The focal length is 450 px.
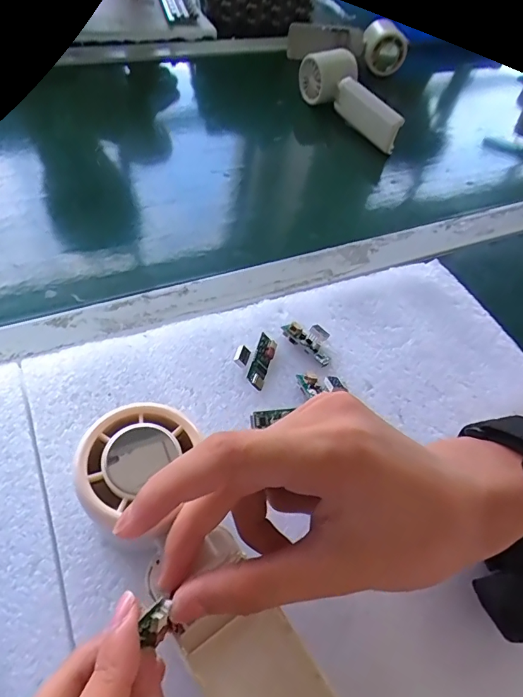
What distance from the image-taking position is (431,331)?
332 mm

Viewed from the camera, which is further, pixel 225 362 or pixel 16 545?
pixel 225 362

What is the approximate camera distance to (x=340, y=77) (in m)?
0.557

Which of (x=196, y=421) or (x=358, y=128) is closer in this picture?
(x=196, y=421)

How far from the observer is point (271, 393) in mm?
279

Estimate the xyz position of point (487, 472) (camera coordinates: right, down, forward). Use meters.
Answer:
(0.103, 0.057, 0.203)

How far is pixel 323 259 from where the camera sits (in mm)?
407

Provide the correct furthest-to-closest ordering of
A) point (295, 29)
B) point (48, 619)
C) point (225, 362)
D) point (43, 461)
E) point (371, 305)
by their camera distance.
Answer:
point (295, 29) → point (371, 305) → point (225, 362) → point (43, 461) → point (48, 619)

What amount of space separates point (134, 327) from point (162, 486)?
20.3 centimetres

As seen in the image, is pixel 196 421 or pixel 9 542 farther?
pixel 196 421

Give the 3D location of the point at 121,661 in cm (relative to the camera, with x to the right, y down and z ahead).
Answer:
(-4.5, 10.0, 14.2)

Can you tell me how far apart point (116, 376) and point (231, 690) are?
170 millimetres

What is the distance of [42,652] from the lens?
0.189 meters

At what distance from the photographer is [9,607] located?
0.646 ft

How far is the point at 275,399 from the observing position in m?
0.276

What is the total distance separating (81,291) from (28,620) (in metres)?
0.232

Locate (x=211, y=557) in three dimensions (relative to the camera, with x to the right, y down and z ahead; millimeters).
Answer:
(-21, 89, 189)

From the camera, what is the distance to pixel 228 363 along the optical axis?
28.6cm

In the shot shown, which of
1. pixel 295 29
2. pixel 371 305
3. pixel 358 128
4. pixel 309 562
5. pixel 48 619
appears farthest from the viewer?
pixel 295 29

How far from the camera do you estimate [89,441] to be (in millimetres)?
190

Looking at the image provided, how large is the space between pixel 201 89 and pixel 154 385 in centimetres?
85.2

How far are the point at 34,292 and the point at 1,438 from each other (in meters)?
0.147

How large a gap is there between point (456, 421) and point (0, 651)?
26.8 centimetres
